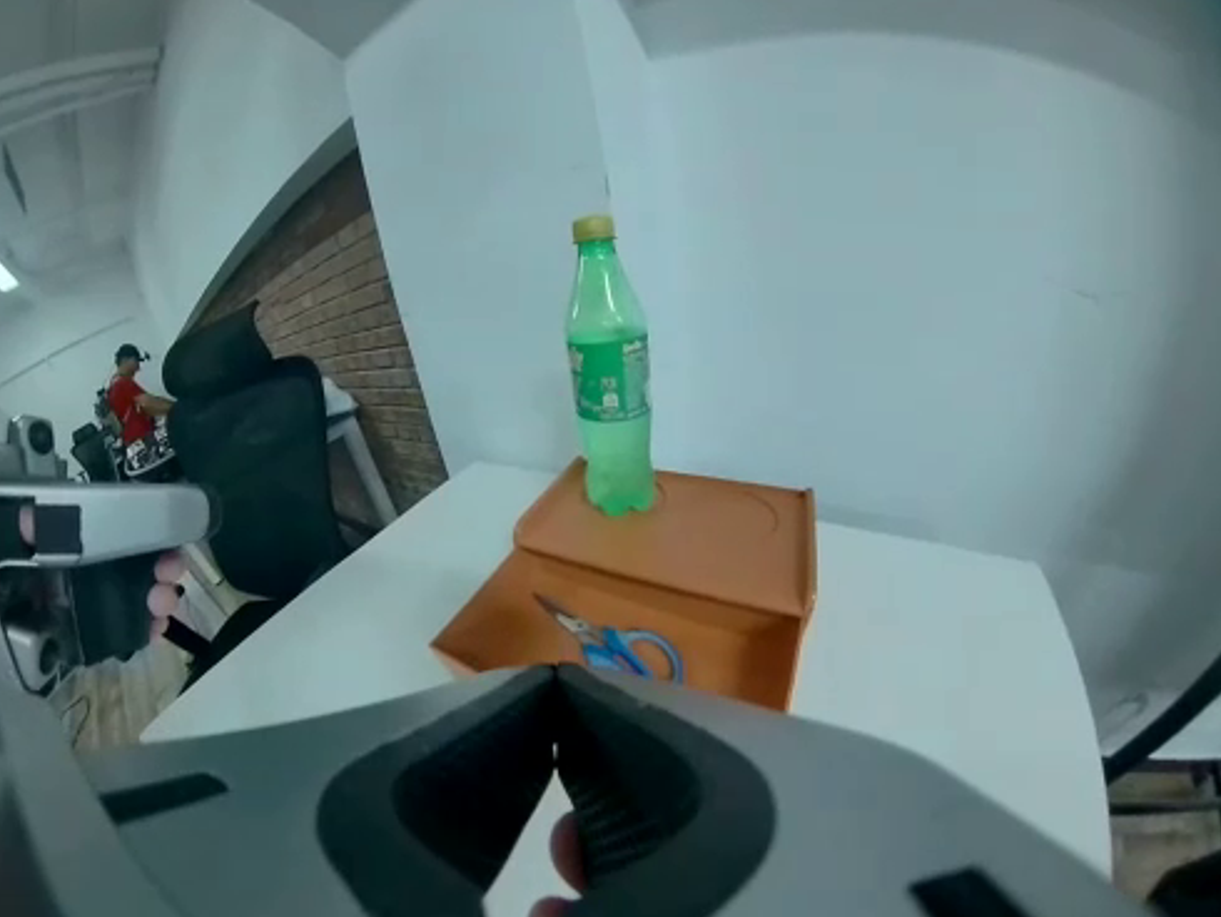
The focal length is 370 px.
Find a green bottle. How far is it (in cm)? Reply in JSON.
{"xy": [611, 372], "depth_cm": 25.6}
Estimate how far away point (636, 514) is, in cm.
32.9
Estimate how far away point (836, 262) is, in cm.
36.5
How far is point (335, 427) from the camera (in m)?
1.158
